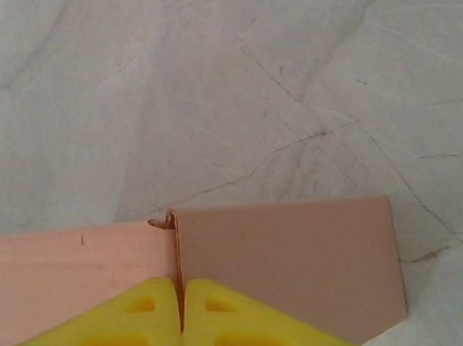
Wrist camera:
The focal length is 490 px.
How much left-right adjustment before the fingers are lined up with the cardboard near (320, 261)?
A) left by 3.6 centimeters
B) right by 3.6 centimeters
B
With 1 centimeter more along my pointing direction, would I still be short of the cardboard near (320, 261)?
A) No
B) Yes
B
